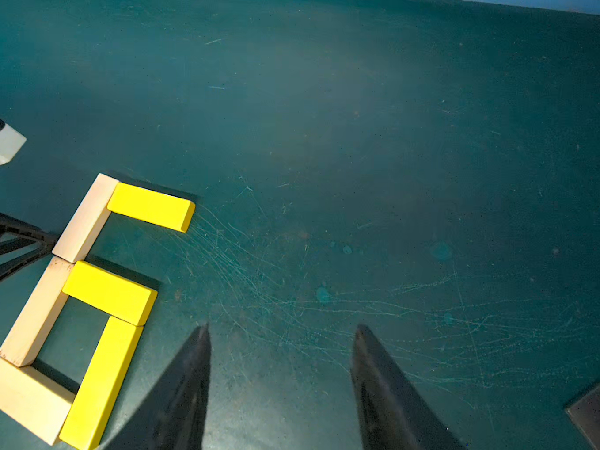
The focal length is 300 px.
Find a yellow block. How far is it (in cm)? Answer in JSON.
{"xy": [85, 423], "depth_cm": 25.6}
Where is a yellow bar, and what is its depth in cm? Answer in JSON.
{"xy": [105, 290], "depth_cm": 29.3}
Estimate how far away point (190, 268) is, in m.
0.303
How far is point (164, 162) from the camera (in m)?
0.354
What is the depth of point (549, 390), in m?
0.232
